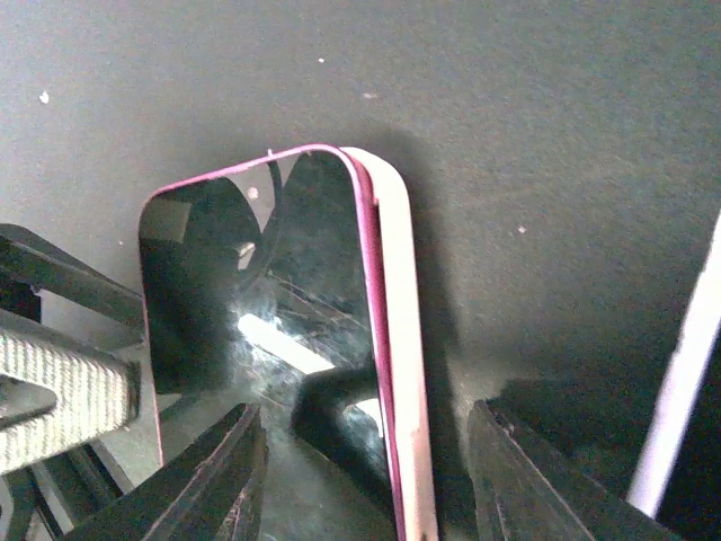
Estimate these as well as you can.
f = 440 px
[INFO] point <498, 284>-to-point <198, 386> depth gap (centimeters): 2.1
[INFO] point <247, 277>-to-point <72, 129> depth gap (centimeters): 9.4
[INFO] point <287, 236> distance to camera (centimeters): 10.0
[INFO] point <683, 459> depth (centimeters): 7.8
[INFO] point <619, 69> distance from viewpoint (centimeters): 8.5
[INFO] point-to-point distance point <287, 236>–point <498, 284> (centimeters): 4.8
[INFO] distance point <198, 386> to point <619, 69> (centimeters): 12.1
